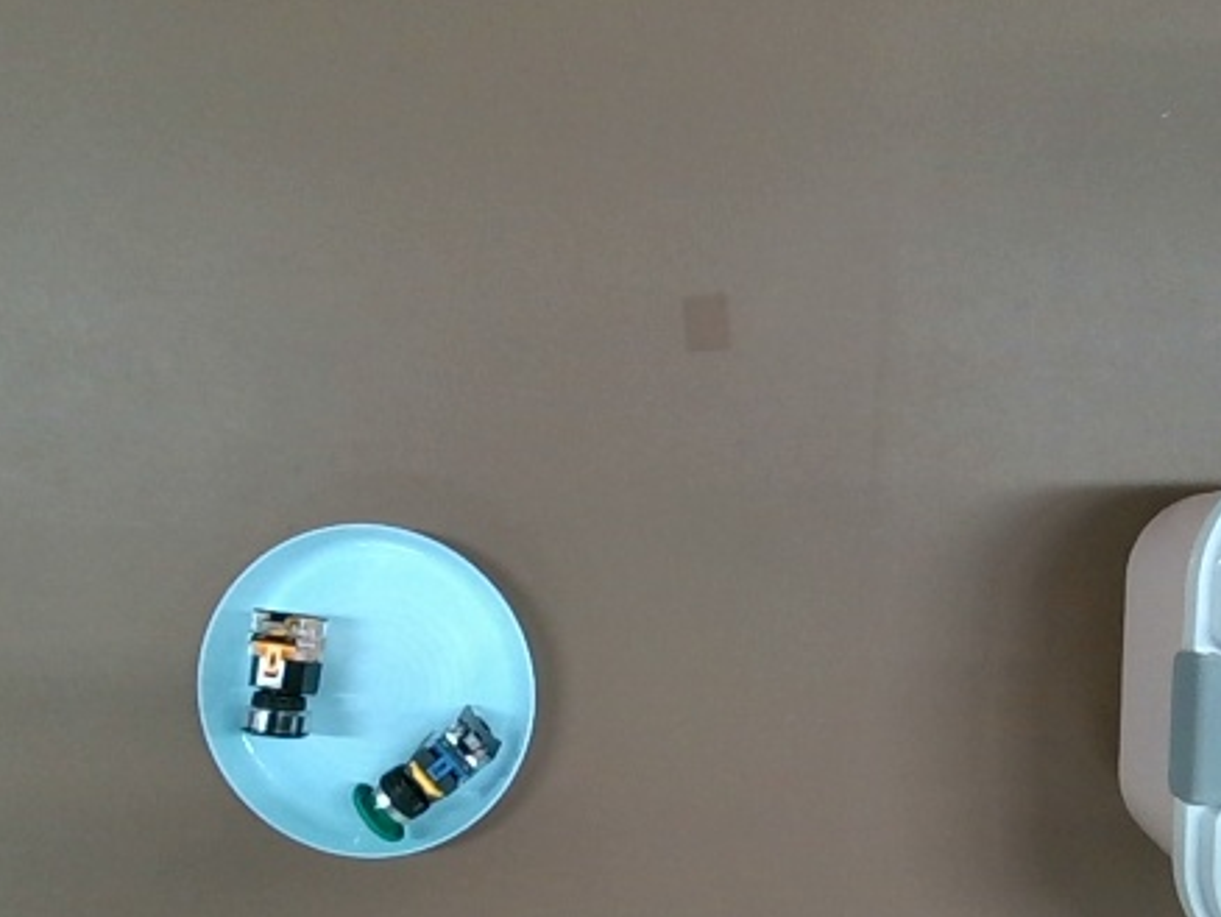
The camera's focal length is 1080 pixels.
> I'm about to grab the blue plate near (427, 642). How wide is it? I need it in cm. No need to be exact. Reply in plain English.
Best guess: 19 centimetres.
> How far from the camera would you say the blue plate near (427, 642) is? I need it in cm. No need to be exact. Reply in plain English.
60 centimetres, roughly.
